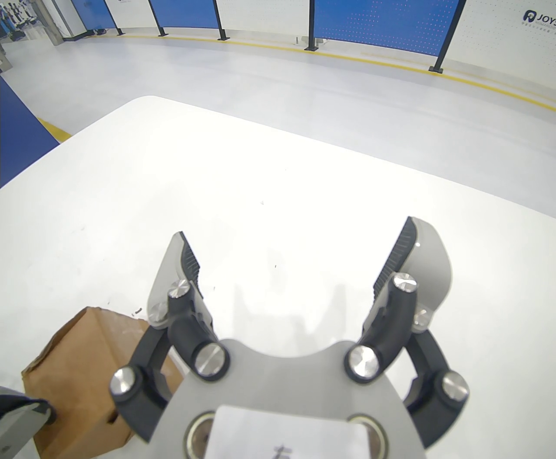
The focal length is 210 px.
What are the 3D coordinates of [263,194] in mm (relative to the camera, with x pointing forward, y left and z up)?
(330, 25, 32)

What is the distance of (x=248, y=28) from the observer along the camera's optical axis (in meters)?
2.900

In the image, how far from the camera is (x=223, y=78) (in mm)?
2265

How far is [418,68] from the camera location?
90.80 inches

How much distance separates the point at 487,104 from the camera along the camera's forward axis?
181.0 cm

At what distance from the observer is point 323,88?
2.053 m

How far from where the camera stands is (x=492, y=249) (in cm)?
26.0

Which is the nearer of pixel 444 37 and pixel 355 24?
pixel 444 37

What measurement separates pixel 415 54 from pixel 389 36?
1.170ft

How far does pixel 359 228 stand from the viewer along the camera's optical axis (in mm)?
287

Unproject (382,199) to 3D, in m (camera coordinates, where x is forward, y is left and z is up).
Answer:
(0.315, -0.155, 0.023)

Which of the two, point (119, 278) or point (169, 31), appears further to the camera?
point (169, 31)

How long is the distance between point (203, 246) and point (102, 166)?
0.974ft

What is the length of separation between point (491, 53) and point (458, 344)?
2991 millimetres

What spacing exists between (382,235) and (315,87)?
2219 millimetres

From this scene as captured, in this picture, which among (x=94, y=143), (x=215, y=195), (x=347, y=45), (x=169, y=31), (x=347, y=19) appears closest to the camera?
(x=215, y=195)

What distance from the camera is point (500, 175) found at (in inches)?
50.27

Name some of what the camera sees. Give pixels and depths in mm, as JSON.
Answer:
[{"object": "table", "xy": [260, 173], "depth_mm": 358}]
